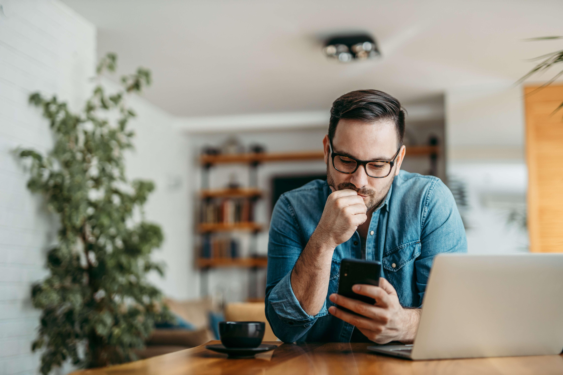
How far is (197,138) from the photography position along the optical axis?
6234mm

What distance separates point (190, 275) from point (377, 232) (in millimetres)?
4799

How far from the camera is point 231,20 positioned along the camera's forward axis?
3.14 metres

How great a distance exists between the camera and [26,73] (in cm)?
253

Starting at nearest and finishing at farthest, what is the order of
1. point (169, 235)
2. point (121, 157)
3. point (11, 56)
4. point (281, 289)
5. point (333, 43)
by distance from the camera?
1. point (281, 289)
2. point (11, 56)
3. point (121, 157)
4. point (333, 43)
5. point (169, 235)

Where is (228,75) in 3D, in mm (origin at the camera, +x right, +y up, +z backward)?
(-462, 978, -4207)

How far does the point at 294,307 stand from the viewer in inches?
46.8

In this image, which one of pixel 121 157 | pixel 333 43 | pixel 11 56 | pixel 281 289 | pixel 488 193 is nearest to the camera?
pixel 281 289

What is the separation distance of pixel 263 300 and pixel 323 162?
1791mm

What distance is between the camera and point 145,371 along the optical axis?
803mm

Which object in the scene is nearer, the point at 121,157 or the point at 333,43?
the point at 121,157

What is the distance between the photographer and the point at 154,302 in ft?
9.45

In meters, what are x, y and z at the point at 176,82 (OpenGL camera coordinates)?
(-0.95, 0.95, -4.35)

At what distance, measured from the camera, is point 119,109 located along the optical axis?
10.9 ft

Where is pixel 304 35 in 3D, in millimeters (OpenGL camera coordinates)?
(159, 1068, -3381)

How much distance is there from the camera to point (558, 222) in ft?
13.6

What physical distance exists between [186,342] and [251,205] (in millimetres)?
2739

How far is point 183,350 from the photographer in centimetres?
104

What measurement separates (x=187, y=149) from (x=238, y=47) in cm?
264

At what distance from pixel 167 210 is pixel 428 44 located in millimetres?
3278

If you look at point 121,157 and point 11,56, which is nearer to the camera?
point 11,56

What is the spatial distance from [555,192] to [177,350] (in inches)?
134

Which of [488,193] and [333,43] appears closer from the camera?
[333,43]
